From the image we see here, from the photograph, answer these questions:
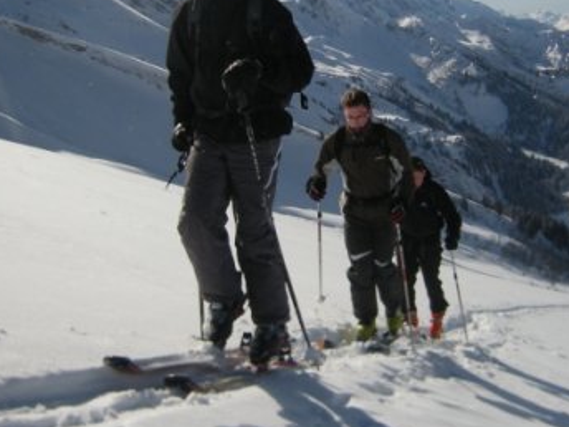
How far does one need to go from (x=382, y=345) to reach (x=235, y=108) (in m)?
3.94

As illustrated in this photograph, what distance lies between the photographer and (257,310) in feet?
19.2

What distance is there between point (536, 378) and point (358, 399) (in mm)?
3527

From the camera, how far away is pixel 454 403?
582 centimetres

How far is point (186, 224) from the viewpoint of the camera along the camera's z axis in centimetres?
568

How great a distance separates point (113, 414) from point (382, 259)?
495 centimetres

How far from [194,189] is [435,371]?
11.0 ft

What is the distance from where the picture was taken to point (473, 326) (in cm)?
1110

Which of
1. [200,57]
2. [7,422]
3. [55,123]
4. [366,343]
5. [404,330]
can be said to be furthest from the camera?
[55,123]

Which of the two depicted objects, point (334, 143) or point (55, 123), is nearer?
point (334, 143)

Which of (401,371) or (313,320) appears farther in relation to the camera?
(313,320)

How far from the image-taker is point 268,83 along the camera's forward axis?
5323 millimetres

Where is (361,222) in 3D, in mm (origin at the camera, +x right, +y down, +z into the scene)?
(1046, 116, 8525)

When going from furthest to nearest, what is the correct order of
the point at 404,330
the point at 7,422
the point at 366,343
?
1. the point at 404,330
2. the point at 366,343
3. the point at 7,422

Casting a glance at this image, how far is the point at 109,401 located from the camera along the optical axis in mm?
4548

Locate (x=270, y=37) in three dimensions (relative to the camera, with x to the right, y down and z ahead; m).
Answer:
(-0.12, -1.51, 5.31)

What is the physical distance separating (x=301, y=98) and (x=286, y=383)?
9.08 feet

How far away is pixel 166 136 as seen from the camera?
73651mm

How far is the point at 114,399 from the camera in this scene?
15.0 feet

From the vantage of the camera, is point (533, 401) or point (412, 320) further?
point (412, 320)

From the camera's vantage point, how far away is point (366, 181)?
8342 millimetres

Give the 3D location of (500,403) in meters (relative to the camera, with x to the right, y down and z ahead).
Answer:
(2.13, 1.86, 6.30)

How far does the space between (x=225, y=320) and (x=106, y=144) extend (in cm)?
5845
